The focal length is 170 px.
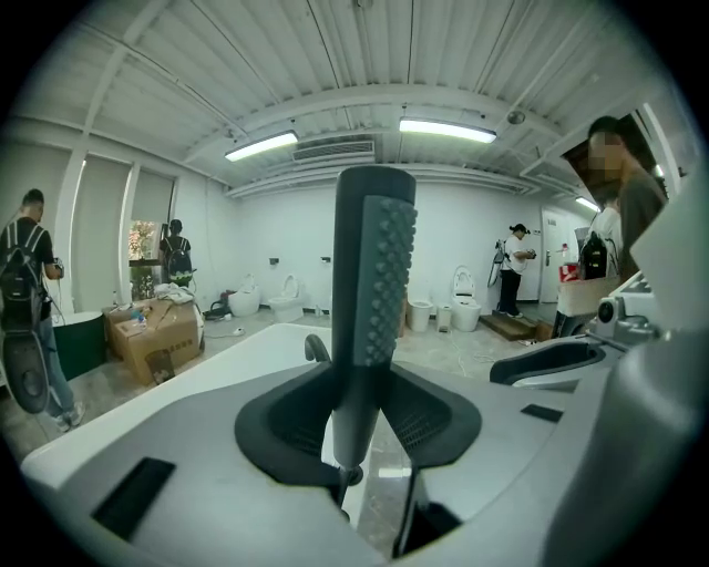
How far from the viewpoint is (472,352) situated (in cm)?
234.1

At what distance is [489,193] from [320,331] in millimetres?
5101

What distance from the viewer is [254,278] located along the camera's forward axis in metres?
4.29

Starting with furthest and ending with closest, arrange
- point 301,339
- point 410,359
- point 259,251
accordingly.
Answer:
point 259,251
point 410,359
point 301,339

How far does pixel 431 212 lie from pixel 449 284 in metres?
1.83

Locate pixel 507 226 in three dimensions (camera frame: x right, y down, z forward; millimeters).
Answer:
(3987, -1363, 3513)

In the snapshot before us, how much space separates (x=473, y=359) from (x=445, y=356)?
1.454 feet

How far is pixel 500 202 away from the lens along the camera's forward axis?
3478 millimetres

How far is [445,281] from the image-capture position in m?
3.84

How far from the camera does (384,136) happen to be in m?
2.88

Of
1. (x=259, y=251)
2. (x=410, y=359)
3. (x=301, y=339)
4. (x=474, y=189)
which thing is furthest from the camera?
(x=259, y=251)

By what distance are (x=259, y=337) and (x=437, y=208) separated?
4301mm

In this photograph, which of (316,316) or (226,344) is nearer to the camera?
(226,344)

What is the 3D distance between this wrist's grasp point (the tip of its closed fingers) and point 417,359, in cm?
262.3

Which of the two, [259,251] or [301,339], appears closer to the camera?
[301,339]

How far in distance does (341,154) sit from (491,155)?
3482 mm

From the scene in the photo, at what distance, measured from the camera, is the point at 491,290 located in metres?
3.72

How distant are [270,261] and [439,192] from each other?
191.11 inches

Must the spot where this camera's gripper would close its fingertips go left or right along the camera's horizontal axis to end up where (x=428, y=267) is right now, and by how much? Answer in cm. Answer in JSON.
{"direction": "right", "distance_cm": 166.1}

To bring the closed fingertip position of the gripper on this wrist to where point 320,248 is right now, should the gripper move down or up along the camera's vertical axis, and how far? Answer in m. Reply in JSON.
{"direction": "up", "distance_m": 0.795}

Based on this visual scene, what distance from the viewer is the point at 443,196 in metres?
3.68

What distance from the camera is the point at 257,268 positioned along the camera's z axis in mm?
4549

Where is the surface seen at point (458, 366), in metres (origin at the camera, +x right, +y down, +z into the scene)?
(1.424, 1.285, 2.041)

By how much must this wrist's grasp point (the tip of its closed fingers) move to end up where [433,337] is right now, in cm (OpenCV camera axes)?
(144.7, 112.4, 289.8)

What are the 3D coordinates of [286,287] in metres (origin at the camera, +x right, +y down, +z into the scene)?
(-1.789, 0.251, 3.910)

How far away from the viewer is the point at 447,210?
3.70 m

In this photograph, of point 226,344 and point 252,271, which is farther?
point 252,271
